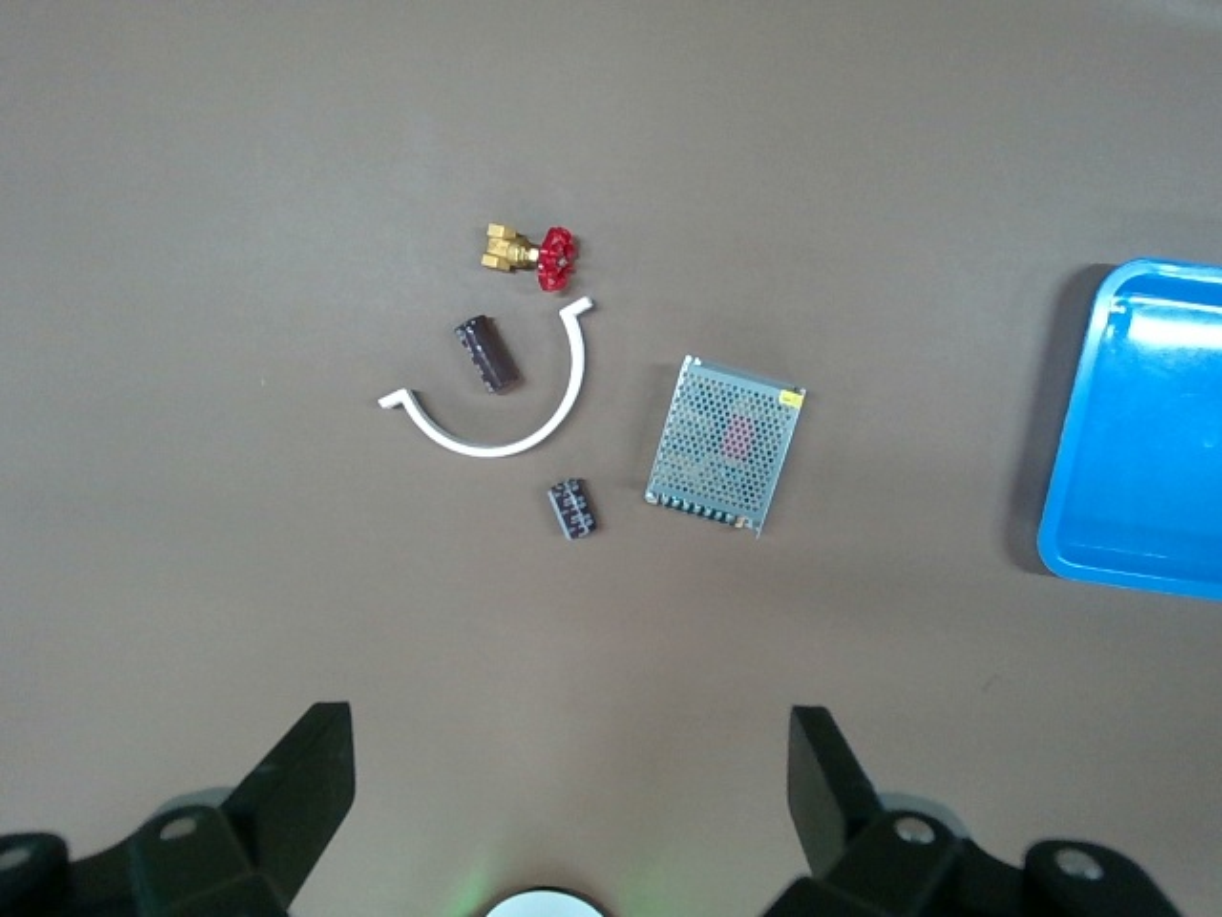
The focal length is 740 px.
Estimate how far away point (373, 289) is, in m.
0.635
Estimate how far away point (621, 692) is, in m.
0.683
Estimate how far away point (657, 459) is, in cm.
61.4
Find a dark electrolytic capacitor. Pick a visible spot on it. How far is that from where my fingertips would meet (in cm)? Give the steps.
Where the fingertips would meet: pixel (570, 746), depth ≈ 16.4 cm
Dark electrolytic capacitor: pixel (478, 333), depth ≈ 61.4 cm
Forward = object depth − fingertip depth = 61.4 − 16.4 = 45.0 cm
Right of the fingertips ≈ -10.5 cm
Down from the fingertips ≈ -17.3 cm
Straight-line distance = √(forward² + right² + down²) = √(45.0² + (-10.5)² + (-17.3)²) = 49.3 cm
